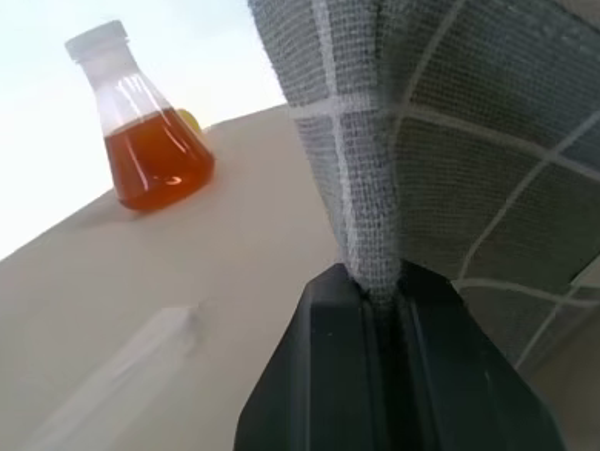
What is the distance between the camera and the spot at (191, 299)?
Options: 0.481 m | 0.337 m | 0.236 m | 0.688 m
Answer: 0.337 m
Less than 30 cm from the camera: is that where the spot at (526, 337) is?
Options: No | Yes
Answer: Yes
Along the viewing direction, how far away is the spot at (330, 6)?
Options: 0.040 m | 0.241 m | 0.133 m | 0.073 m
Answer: 0.073 m
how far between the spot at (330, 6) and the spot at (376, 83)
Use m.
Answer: 0.011 m
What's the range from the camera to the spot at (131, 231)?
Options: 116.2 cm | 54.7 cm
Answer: 54.7 cm
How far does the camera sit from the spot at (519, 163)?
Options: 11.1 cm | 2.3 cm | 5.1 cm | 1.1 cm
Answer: 11.1 cm
